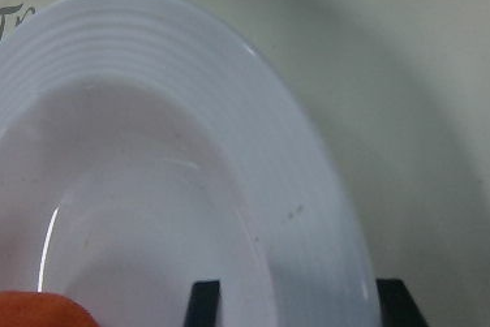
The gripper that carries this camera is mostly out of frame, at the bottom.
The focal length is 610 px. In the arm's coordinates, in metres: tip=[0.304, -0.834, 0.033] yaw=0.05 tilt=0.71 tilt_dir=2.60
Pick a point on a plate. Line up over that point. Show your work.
Plate: pixel (123, 156)
Going straight down, the gripper lands at: (296, 315)
Error right in the picture ≈ -0.078 m
Error up in the picture ≈ 0.052 m
Picture right, in the arm's axes = (cos(yaw), sin(yaw)) = (cos(0.05), sin(0.05)) = (0.999, 0.050)
Picture up, in the arm's axes = (-sin(yaw), cos(yaw)) = (-0.050, 0.999)
Move = error right × picture right + error up × picture up = -0.078 × (0.999, 0.050) + 0.052 × (-0.050, 0.999) = (-0.081, 0.048) m
Target = tip + move = (0.304, -0.834) + (-0.081, 0.048) = (0.223, -0.786) m
Length of the move = √((-0.081)² + 0.048²) = 0.094 m
Lined up before the move (within 0.02 m)? 0.094 ≥ 0.02, so no
